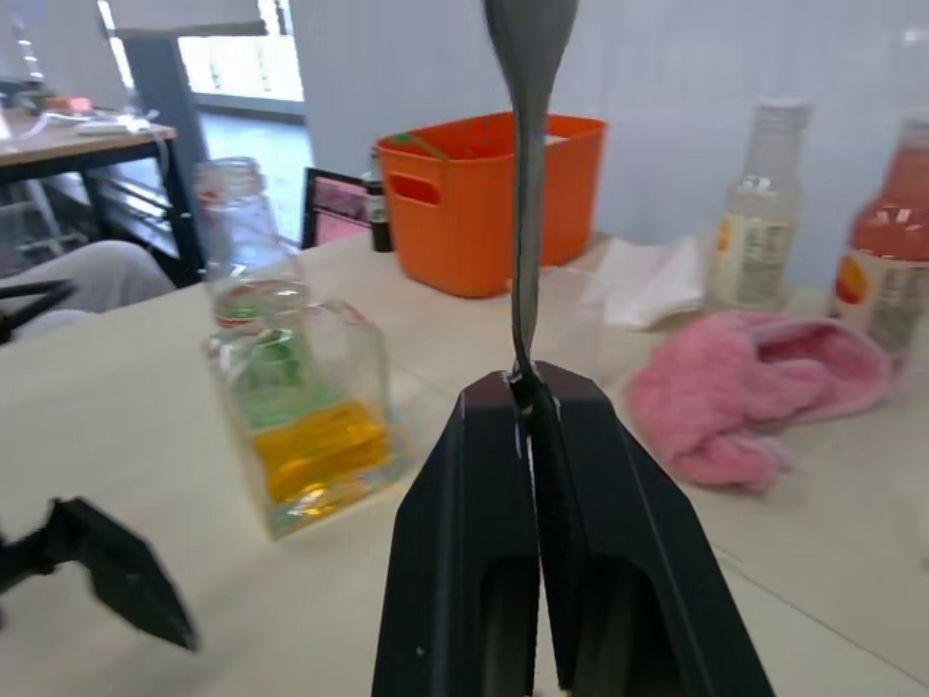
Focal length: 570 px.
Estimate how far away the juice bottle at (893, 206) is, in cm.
39.6
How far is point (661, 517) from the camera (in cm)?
6.4
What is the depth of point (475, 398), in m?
0.079
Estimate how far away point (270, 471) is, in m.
0.325
